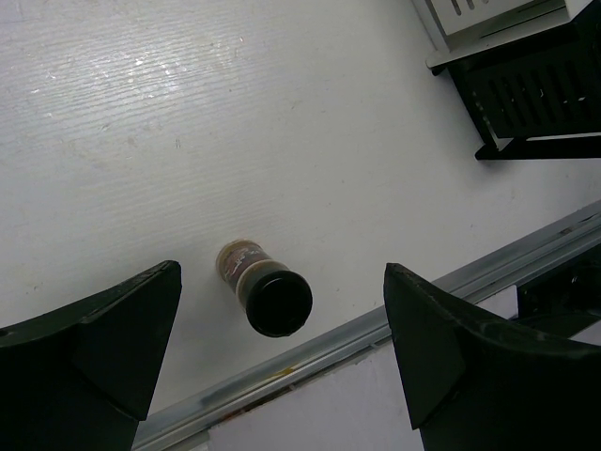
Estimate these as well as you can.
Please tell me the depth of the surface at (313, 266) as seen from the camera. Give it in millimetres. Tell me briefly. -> About 337 mm.
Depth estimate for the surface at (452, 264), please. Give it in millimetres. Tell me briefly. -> Around 399 mm.
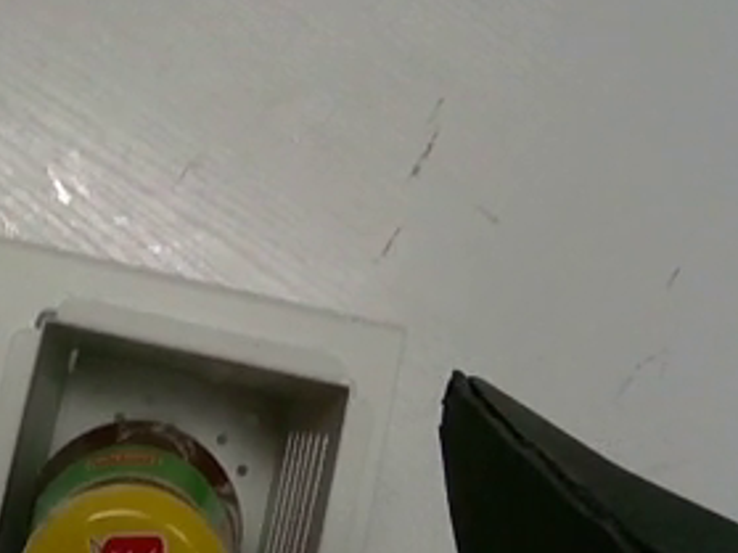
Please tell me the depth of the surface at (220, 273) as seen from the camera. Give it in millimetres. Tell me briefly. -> About 375 mm.
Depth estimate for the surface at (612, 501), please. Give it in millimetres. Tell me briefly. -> Around 102 mm.
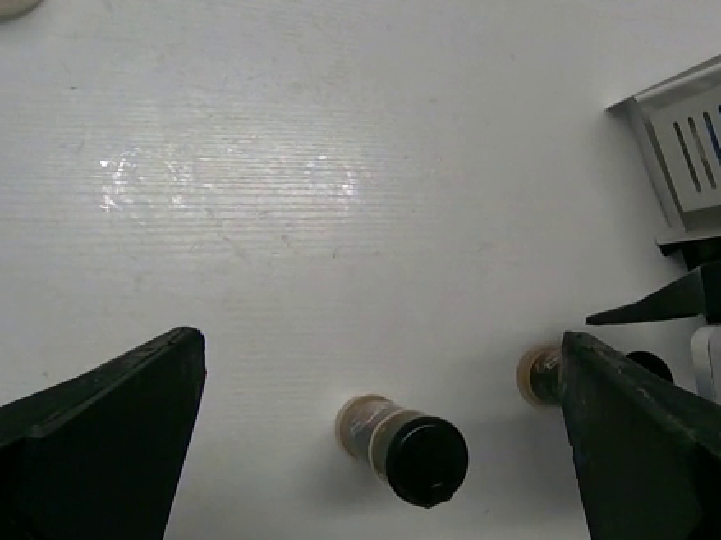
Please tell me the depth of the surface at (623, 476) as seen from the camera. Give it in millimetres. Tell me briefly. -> About 103 mm.
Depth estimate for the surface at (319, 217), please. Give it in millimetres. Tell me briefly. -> Around 397 mm.
